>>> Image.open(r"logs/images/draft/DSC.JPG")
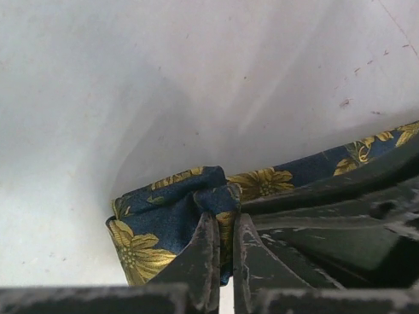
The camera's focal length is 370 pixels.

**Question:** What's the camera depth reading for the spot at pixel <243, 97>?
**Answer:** 18.8 cm.

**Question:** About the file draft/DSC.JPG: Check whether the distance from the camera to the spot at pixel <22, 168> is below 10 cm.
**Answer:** No.

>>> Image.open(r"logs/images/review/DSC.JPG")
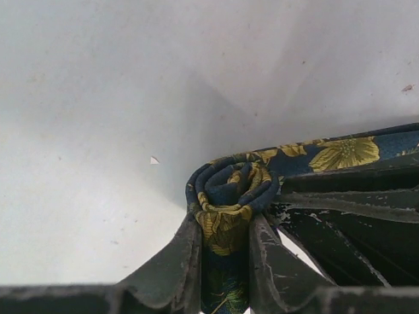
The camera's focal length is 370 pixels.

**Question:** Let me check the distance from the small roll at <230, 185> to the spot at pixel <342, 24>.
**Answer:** 11.5 cm.

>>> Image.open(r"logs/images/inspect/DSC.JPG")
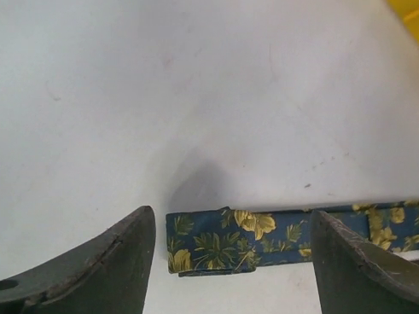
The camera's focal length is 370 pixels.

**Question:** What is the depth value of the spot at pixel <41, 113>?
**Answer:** 27.3 cm.

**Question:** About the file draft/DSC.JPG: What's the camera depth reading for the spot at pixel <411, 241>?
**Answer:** 12.6 cm.

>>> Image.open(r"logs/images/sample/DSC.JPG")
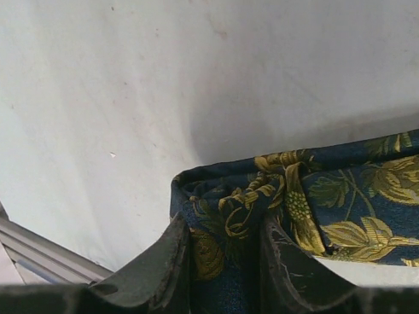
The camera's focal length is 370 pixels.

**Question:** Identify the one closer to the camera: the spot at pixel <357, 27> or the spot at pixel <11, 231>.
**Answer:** The spot at pixel <357, 27>.

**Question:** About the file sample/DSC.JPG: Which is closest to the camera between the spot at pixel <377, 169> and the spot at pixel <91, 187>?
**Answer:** The spot at pixel <377, 169>.

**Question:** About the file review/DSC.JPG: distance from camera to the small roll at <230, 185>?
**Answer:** 14.4 cm.

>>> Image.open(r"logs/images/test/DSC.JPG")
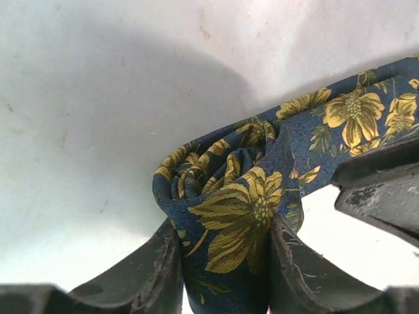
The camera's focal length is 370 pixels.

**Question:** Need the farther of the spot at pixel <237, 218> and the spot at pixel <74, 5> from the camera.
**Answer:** The spot at pixel <74, 5>.

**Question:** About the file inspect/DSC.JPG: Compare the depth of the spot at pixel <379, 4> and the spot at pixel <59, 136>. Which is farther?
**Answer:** The spot at pixel <379, 4>.

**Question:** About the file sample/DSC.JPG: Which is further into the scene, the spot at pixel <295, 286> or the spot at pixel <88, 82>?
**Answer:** The spot at pixel <88, 82>.

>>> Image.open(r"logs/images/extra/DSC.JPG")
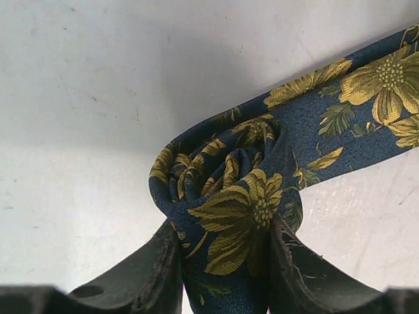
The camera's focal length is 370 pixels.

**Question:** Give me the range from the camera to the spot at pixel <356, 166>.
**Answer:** 18.8 cm.

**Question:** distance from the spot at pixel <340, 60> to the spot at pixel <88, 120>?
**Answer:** 12.1 cm.

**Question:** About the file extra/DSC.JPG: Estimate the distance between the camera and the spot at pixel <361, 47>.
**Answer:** 17.4 cm.

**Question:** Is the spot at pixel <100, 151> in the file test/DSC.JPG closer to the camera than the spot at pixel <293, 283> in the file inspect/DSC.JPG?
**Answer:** Yes.

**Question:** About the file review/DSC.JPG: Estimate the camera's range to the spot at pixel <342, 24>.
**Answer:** 19.5 cm.

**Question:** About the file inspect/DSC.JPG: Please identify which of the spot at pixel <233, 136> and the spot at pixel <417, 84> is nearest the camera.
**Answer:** The spot at pixel <233, 136>.

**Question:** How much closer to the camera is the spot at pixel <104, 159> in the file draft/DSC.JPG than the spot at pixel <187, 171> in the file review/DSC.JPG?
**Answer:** 2.7 cm.

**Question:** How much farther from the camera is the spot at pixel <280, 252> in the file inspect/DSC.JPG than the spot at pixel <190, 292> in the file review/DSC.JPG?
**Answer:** 25.5 cm.

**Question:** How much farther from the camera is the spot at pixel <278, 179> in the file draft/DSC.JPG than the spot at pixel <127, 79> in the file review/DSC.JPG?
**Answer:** 2.7 cm.

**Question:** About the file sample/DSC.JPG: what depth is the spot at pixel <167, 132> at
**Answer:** 20.0 cm.

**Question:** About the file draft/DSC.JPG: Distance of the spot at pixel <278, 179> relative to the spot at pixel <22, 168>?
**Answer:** 12.2 cm.

